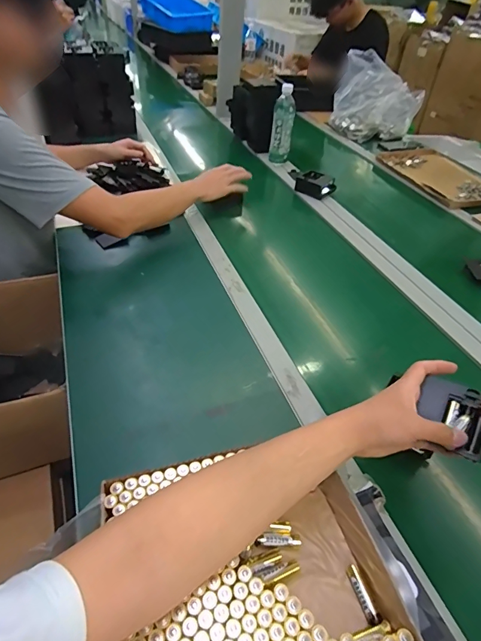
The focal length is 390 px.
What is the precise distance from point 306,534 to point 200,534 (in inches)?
6.27

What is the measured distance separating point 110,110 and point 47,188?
30.15 inches

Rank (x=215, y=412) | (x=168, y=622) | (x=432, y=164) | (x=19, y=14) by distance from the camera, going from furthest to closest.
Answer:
1. (x=432, y=164)
2. (x=19, y=14)
3. (x=215, y=412)
4. (x=168, y=622)

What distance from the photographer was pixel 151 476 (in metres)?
0.424

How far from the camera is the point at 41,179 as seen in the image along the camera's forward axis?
0.706 metres

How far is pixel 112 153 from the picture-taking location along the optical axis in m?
1.100

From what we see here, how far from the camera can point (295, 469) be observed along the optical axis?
386 mm

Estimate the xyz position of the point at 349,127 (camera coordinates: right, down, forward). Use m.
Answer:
(0.427, -0.760, 1.522)

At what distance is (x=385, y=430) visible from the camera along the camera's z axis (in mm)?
414

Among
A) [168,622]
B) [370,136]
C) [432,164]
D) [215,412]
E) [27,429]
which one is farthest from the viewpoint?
[370,136]

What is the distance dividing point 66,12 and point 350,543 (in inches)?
89.83

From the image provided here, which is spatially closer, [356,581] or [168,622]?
[168,622]

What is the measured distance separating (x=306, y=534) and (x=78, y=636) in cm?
25.4

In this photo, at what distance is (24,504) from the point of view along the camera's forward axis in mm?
651

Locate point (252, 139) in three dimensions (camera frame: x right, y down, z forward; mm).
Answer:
(43, -660, 1412)

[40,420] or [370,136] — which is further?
[370,136]

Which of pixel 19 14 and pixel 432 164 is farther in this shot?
pixel 432 164

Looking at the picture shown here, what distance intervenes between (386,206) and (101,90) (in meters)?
1.132

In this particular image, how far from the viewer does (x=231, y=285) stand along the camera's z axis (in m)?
0.768

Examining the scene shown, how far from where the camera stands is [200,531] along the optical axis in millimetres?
330

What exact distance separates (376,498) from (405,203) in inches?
51.76

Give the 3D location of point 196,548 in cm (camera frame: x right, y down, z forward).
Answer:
(-3.7, 19.1, 32.4)

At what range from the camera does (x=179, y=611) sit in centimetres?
33.8
